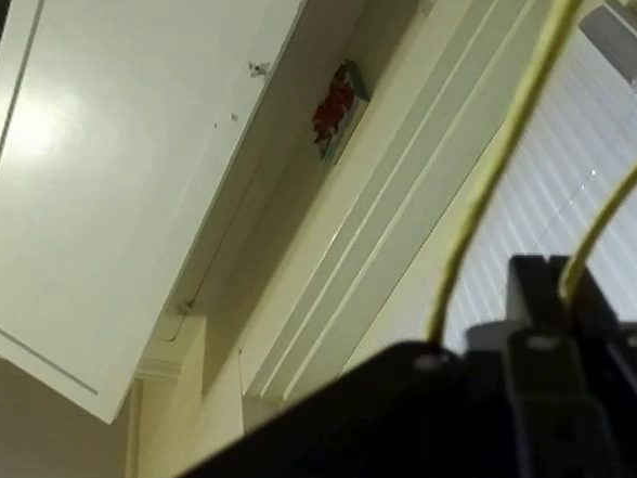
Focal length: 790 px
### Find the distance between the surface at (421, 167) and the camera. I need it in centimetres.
Depth: 107 centimetres.

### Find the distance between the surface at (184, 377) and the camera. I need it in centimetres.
Depth: 179 centimetres.

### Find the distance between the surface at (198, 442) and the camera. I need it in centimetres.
Depth: 156 centimetres.

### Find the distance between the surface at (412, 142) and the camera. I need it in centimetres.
Depth: 106 centimetres.

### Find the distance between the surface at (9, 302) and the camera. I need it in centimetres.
Depth: 153 centimetres.

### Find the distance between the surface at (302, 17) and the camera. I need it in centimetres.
Depth: 111 centimetres.

